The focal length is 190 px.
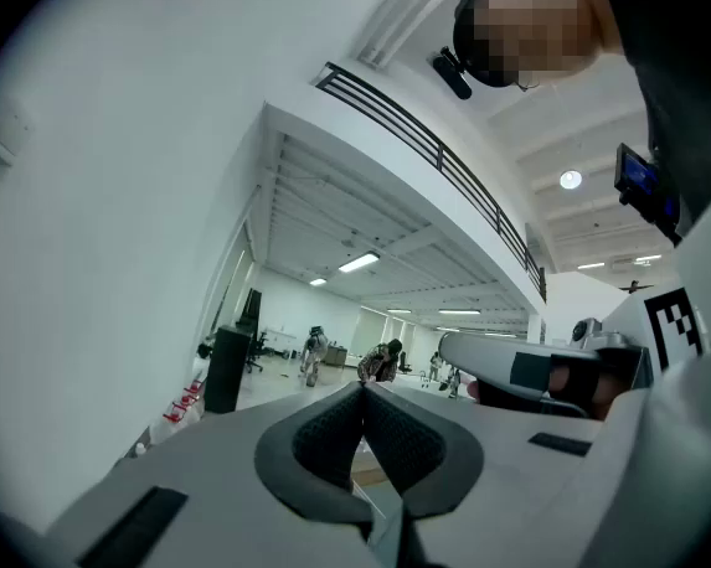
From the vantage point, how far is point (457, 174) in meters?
2.182

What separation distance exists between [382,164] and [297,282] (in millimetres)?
4897

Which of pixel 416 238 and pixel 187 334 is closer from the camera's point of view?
pixel 187 334

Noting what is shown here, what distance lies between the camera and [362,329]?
5.802m

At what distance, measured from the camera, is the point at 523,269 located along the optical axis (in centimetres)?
250.7

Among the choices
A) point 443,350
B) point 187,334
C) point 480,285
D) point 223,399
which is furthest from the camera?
point 480,285

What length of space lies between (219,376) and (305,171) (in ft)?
8.281

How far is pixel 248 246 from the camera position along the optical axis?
3659mm

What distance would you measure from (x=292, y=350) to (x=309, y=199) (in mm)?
4666

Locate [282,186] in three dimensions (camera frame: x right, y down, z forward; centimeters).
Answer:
(-92.9, -124.4, 217.1)

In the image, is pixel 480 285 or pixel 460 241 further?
pixel 480 285

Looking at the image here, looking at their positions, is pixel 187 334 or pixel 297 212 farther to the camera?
pixel 297 212

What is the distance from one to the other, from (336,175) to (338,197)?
36.0cm

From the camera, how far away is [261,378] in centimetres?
332.8

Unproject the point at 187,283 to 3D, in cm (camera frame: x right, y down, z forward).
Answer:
(-120.7, -1.7, 109.8)

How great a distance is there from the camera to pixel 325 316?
596.8 cm

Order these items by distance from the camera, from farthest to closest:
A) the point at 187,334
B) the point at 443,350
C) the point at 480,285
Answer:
the point at 480,285
the point at 187,334
the point at 443,350

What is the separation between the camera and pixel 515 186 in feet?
10.103

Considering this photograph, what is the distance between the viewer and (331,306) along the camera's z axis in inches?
238.07

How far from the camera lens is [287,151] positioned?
5.277 feet

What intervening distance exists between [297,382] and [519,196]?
258.39 inches

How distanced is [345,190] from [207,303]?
1.891 m

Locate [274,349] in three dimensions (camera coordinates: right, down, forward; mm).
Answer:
(-2456, 1962, 5258)
